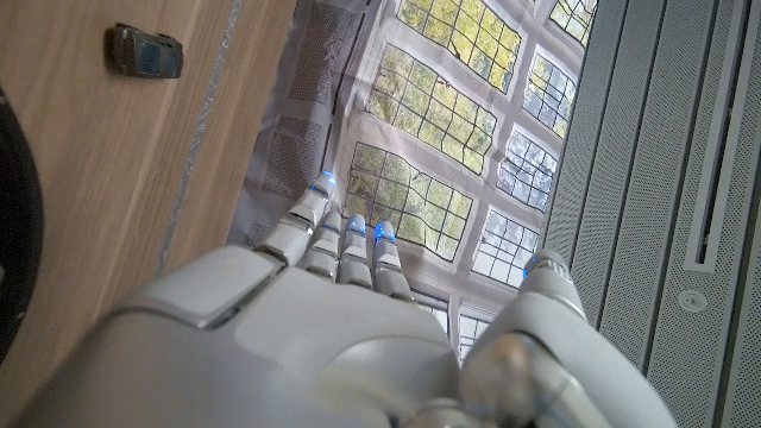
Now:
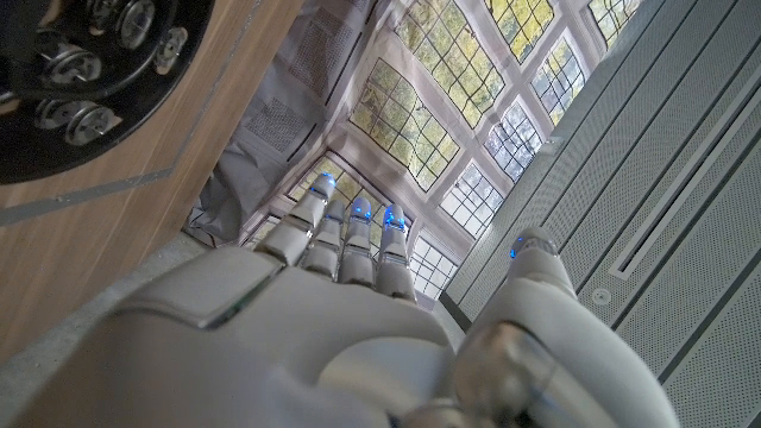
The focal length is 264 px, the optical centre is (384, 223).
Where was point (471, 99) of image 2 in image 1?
[467, 146]
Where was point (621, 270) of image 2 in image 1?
[700, 262]
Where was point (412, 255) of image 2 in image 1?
[460, 338]
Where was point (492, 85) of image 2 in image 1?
[484, 123]
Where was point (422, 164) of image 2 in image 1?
[438, 233]
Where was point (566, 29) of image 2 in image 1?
[537, 45]
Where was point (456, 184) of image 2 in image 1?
[482, 240]
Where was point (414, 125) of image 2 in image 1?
[416, 196]
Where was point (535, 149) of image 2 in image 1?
[552, 169]
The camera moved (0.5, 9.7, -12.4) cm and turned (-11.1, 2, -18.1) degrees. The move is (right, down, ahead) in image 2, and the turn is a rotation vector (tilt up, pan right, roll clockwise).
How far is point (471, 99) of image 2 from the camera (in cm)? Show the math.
Match in image 1: (467, 146)
Lens distortion: small, but non-square pixels can throw off triangulation
Depth ≈ 78.1 cm
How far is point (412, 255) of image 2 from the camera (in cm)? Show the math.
Match in image 1: (460, 338)
Lens distortion: small, but non-square pixels can throw off triangulation
Depth ≈ 89.9 cm
